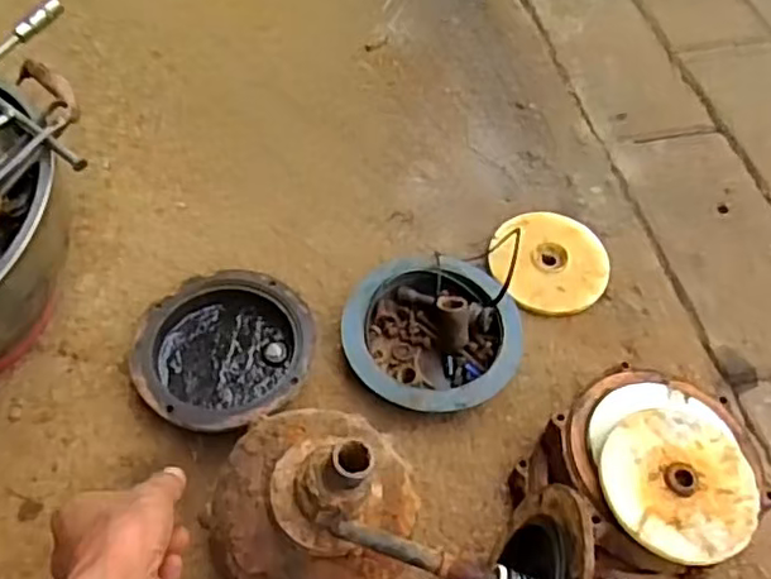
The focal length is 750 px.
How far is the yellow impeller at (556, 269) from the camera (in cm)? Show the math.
Edge pixels: (486, 262), (610, 262)
True size ~ 11.8 cm
Apparent size = 610 - 486 = 124 px
Depth = focal length * true size / apparent size = 750 * 11.8 / 124 = 71.4 cm
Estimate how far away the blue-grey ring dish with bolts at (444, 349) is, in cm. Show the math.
Edge pixels: (340, 334), (523, 334)
True size ~ 15.9 cm
Apparent size = 523 - 340 = 183 px
Depth = focal length * true size / apparent size = 750 * 15.9 / 183 = 65.2 cm
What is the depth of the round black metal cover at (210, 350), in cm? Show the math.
Edge pixels: (129, 349), (314, 349)
True size ~ 15.7 cm
Apparent size = 314 - 129 = 185 px
Depth = focal length * true size / apparent size = 750 * 15.7 / 185 = 63.6 cm
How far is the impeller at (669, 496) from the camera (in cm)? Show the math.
Edge pixels: (601, 487), (758, 487)
True size ~ 10.9 cm
Apparent size = 758 - 601 = 157 px
Depth = focal length * true size / apparent size = 750 * 10.9 / 157 = 52.1 cm
